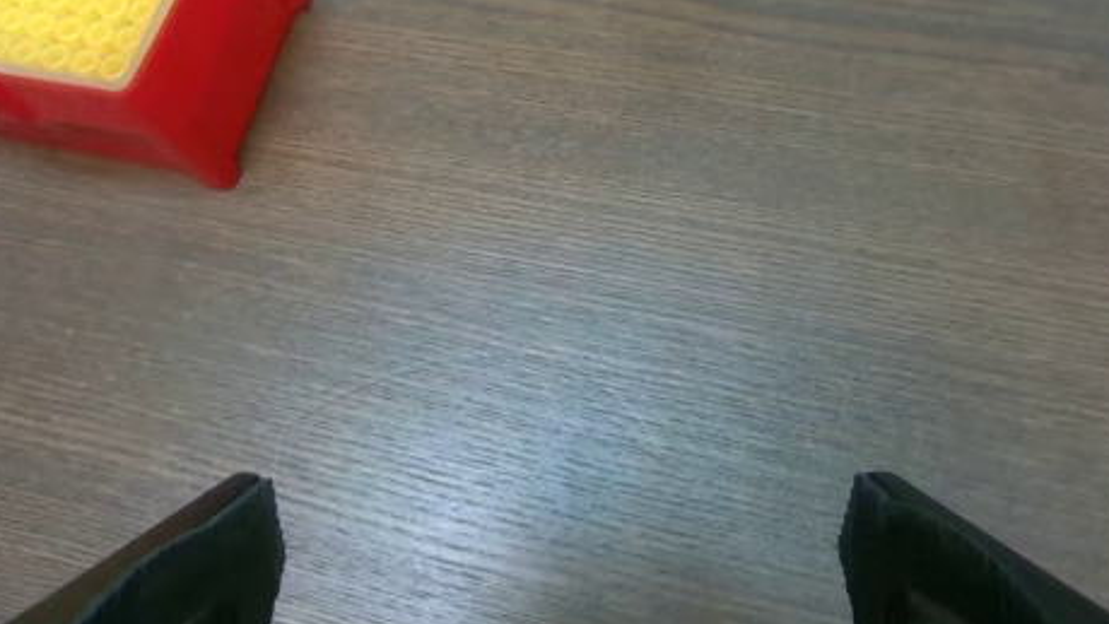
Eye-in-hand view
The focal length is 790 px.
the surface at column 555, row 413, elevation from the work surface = 0.0 cm
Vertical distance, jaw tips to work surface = 12.6 cm
